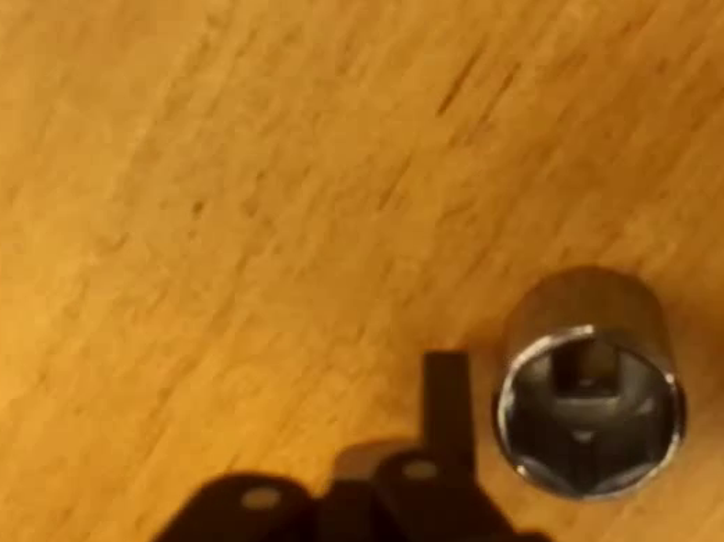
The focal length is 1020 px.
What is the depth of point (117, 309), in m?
0.17
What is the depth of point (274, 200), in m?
0.17
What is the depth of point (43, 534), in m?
0.19
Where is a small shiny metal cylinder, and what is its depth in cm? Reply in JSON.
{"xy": [591, 400], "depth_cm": 15.7}
